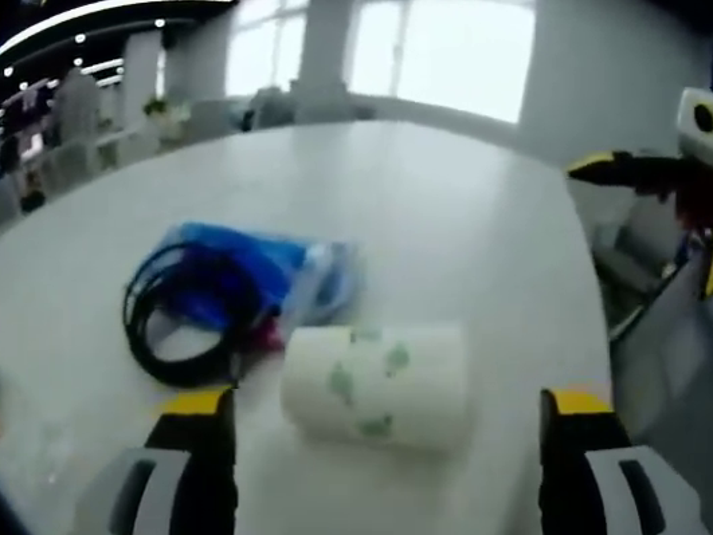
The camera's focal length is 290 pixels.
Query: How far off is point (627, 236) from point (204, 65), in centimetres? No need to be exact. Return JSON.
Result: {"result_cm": 609}
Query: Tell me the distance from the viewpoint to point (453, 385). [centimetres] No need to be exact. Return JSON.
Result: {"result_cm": 11}
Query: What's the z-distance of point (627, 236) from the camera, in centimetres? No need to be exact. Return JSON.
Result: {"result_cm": 134}
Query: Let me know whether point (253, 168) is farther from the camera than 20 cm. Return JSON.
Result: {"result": true}
